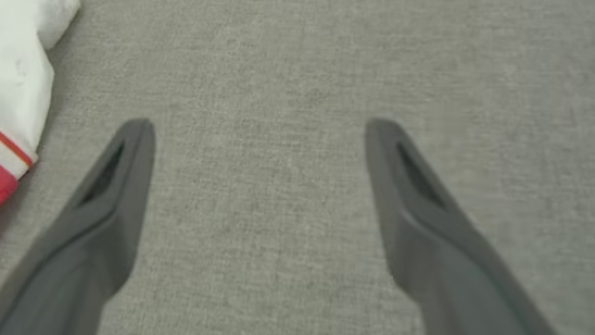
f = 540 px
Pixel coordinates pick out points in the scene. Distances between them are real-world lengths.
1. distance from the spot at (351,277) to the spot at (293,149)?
5.9 centimetres
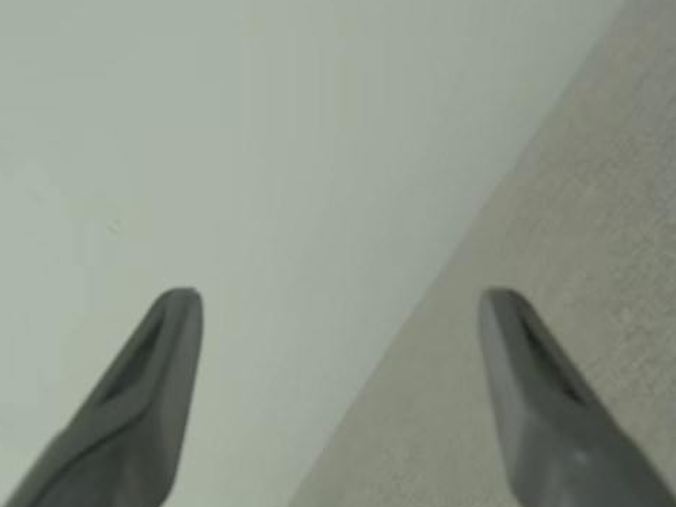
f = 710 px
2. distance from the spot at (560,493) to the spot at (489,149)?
59.4 centimetres
